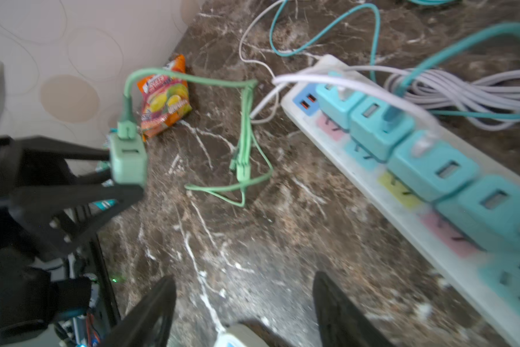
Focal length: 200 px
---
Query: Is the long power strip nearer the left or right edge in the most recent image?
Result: right
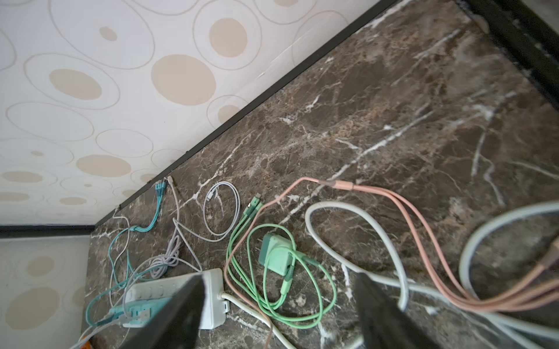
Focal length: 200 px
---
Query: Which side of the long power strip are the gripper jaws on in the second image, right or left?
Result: right
